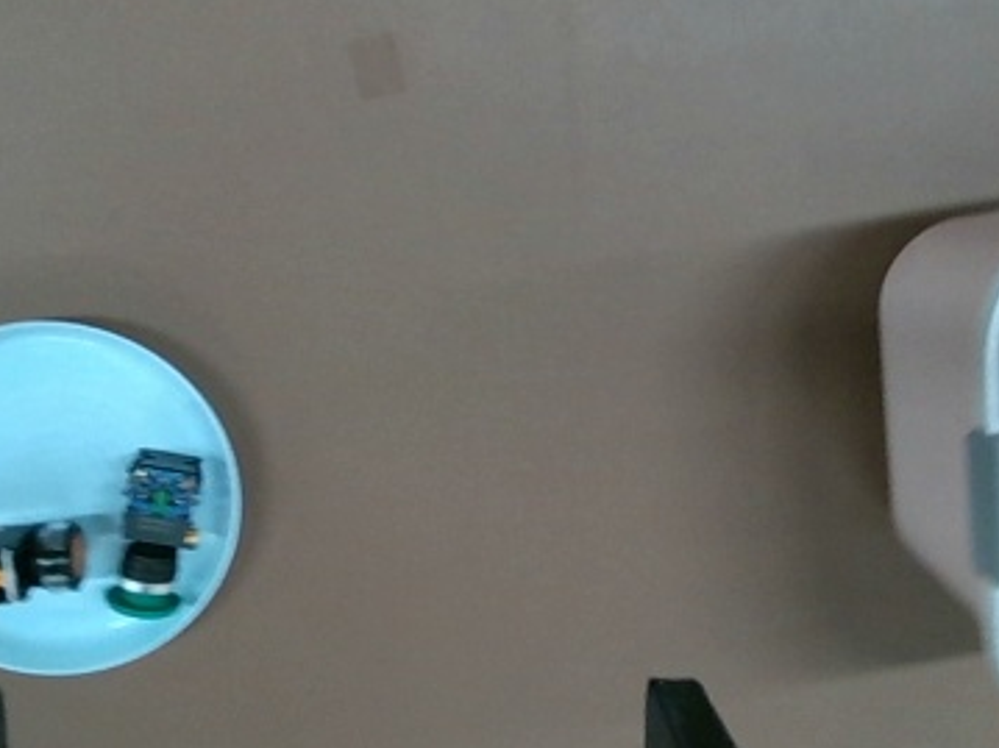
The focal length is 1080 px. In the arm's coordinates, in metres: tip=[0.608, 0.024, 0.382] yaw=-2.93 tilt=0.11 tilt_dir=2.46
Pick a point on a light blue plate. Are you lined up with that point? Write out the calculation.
Light blue plate: pixel (18, 424)
Going straight down, the gripper lands at: (327, 287)
Offset right in the picture ≈ -0.157 m
Offset up in the picture ≈ -0.063 m
Picture right, in the arm's axes = (cos(yaw), sin(yaw)) = (cos(-2.93), sin(-2.93)) = (-0.978, -0.210)
Picture up, in the arm's axes = (-sin(yaw), cos(yaw)) = (0.210, -0.978)
Move = offset right · picture right + offset up · picture up = -0.157 · (-0.978, -0.210) + (-0.063) · (0.210, -0.978) = (0.140, 0.095) m
New position = tip + move = (0.608, 0.024) + (0.140, 0.095) = (0.748, 0.119) m
Length of the move = √(0.140² + 0.095²) = 0.169 m
Lined up (within 0.02 m)? 0.169 ≥ 0.02, so no
